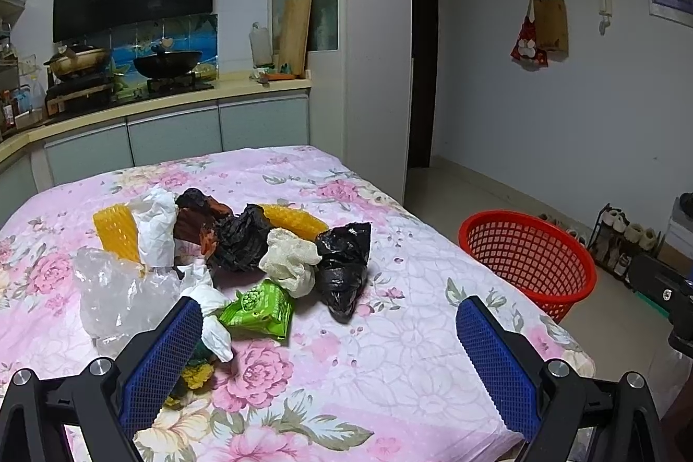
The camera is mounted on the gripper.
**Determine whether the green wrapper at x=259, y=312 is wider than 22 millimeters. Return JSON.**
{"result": true}

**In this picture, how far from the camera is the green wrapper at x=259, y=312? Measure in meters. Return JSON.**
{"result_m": 0.223}

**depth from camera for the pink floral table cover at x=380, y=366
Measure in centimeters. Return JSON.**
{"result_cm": 20.2}

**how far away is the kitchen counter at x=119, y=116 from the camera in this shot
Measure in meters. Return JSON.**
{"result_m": 0.958}

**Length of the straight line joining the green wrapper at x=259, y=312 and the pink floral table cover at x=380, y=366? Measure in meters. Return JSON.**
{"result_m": 0.094}

